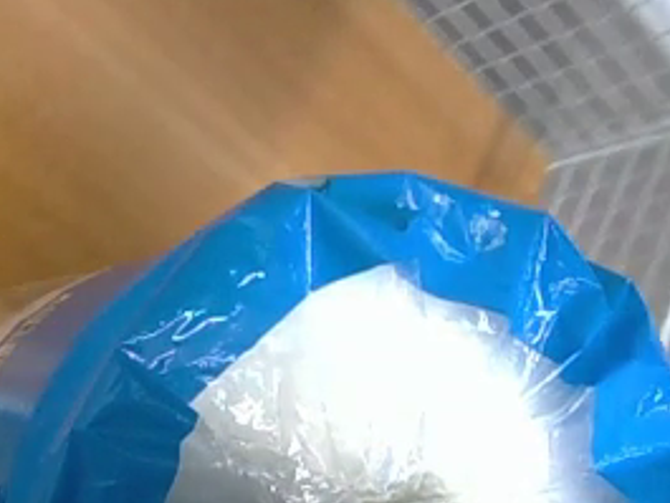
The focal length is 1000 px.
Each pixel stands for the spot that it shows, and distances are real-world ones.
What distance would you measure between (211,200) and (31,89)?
0.203 feet

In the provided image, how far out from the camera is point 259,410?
0.374 ft

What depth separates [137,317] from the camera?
4.34 inches

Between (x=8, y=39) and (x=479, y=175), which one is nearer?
(x=8, y=39)

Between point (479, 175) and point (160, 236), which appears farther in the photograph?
point (479, 175)

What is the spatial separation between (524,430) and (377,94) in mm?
224

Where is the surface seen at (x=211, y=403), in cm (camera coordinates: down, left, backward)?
(1.7, 1.4, -11.1)

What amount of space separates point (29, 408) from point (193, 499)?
24mm

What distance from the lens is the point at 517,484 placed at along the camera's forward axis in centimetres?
13.7

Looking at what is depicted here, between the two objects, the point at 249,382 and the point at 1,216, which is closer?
the point at 249,382

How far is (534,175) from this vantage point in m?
0.40

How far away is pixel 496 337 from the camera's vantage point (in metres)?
0.14

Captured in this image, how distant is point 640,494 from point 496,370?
0.098 ft

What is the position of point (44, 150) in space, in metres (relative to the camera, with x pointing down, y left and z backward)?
(-0.028, 0.078, -0.265)

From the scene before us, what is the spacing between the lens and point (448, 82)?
373 millimetres

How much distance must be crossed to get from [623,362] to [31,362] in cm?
8.2

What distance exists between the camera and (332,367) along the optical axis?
120 millimetres

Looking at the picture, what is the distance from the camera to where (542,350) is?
0.14 metres

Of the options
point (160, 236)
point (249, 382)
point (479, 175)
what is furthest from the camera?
point (479, 175)

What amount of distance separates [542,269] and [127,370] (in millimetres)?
61

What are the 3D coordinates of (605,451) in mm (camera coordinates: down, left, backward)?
(28, -37, -143)

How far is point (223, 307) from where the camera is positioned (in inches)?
4.51

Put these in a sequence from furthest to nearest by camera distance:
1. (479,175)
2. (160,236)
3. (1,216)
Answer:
(479,175)
(160,236)
(1,216)
